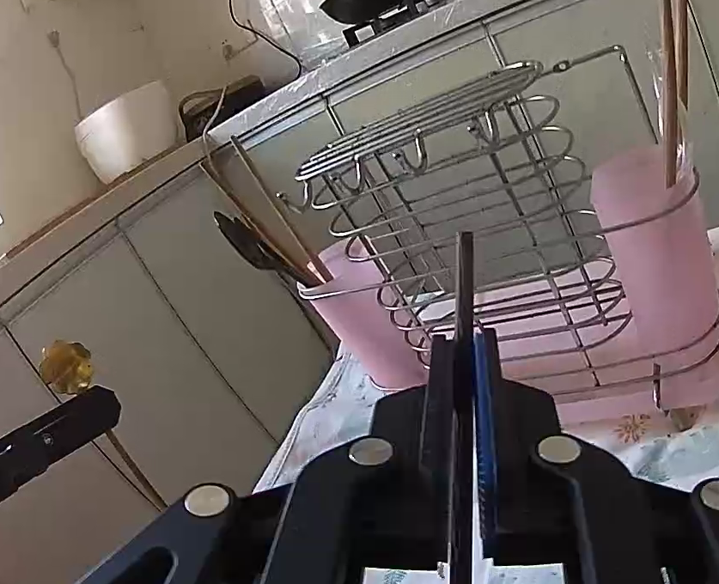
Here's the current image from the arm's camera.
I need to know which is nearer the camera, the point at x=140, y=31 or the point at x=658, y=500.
the point at x=658, y=500
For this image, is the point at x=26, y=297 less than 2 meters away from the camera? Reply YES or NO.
YES
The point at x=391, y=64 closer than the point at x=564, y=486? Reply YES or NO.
NO
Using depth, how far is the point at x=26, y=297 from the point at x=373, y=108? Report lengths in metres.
roughly 0.801 meters
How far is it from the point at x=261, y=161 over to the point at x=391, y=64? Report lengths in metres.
roughly 0.418 meters
